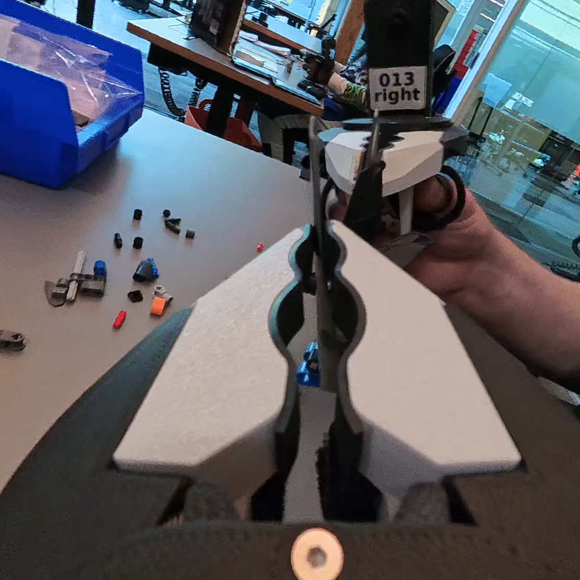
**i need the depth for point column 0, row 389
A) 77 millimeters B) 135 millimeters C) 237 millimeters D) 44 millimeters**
C) 237 millimeters

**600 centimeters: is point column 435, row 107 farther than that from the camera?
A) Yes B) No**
B) No

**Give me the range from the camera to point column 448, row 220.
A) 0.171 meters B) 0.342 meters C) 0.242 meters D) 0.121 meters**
C) 0.242 meters

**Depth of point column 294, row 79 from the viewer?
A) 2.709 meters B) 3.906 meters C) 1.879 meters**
C) 1.879 meters

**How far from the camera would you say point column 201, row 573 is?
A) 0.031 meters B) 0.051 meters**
B) 0.051 meters

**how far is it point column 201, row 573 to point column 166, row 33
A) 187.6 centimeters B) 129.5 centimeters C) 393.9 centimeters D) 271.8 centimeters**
A) 187.6 centimeters

